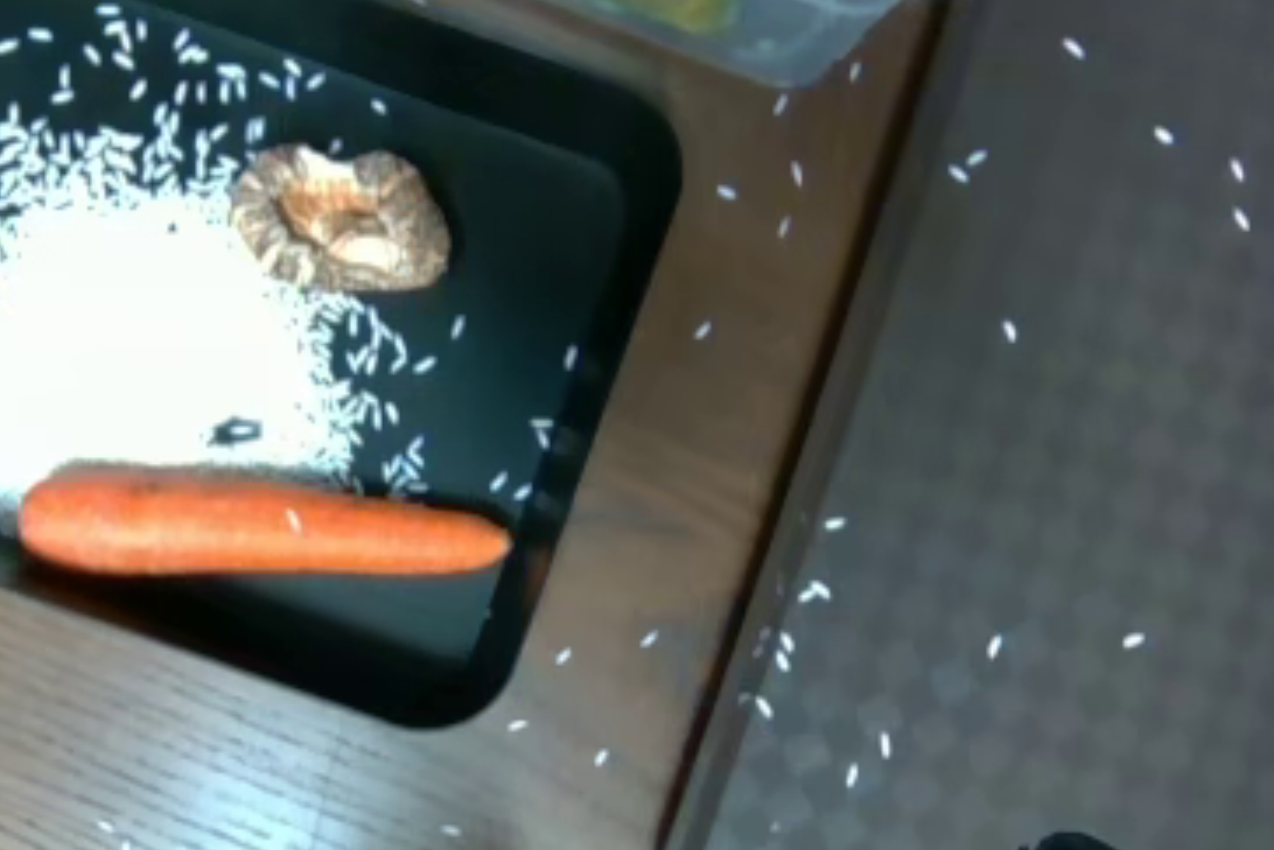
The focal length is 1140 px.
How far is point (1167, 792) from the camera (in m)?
0.343
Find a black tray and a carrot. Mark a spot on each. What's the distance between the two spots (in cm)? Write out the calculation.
Black tray: pixel (540, 145), depth ≈ 34.9 cm
Carrot: pixel (110, 519), depth ≈ 31.9 cm
Difference across the image ≈ 16.8 cm
Depth difference = 34.9 - 31.9 = 3.0 cm
Total distance = √(difference across the image² + depth difference²) = √(16.8² + 3.0²) = 17.1 cm
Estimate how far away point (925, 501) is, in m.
0.345
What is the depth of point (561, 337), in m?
0.347
